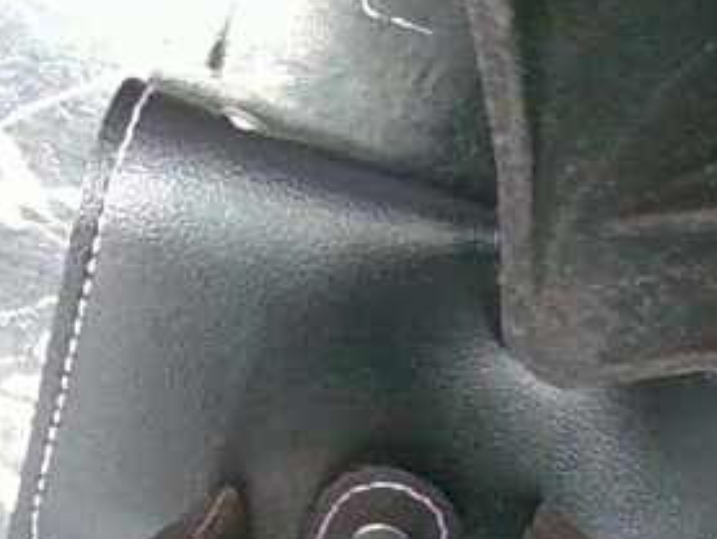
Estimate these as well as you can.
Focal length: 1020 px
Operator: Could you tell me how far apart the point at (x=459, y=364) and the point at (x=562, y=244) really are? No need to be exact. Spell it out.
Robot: thirty-two millimetres
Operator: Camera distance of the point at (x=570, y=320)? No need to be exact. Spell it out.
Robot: one hundred twenty-three millimetres
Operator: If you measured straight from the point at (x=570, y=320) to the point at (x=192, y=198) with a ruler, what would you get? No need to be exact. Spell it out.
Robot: forty-nine millimetres
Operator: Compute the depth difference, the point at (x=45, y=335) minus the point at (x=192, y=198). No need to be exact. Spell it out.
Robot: twenty-five millimetres
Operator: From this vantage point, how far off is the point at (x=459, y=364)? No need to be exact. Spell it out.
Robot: one hundred thirty-eight millimetres
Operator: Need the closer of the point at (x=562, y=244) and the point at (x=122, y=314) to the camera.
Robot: the point at (x=562, y=244)
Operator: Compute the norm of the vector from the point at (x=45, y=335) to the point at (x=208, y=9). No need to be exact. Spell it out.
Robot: fifty-four millimetres
